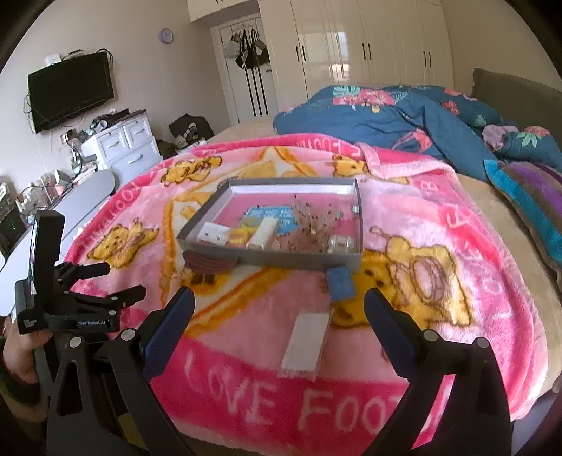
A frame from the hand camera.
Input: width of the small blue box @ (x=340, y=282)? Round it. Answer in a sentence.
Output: A gripper closing on the small blue box @ (x=340, y=282) needs an opening of about 3 centimeters.
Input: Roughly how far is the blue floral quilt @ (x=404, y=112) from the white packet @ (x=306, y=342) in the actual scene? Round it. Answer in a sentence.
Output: From the blue floral quilt @ (x=404, y=112) to the white packet @ (x=306, y=342) it is 68 centimeters.
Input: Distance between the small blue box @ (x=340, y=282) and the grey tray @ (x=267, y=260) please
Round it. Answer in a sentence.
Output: Measured in 3D, the distance from the small blue box @ (x=340, y=282) to the grey tray @ (x=267, y=260) is 11 centimeters.
